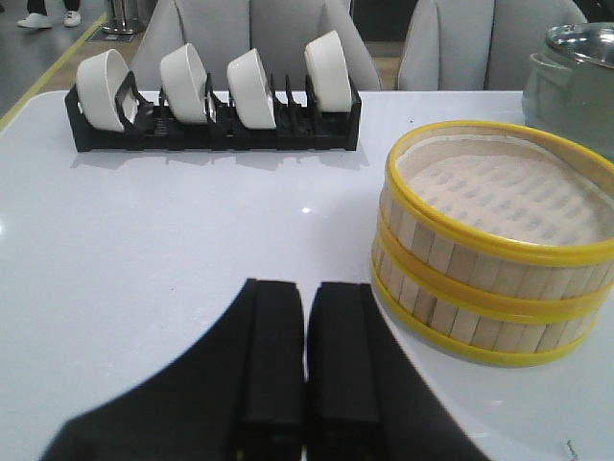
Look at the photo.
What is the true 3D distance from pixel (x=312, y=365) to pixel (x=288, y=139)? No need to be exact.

About 62cm

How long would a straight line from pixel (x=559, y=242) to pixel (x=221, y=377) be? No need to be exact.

About 39cm

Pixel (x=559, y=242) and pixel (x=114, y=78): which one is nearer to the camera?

Pixel (x=559, y=242)

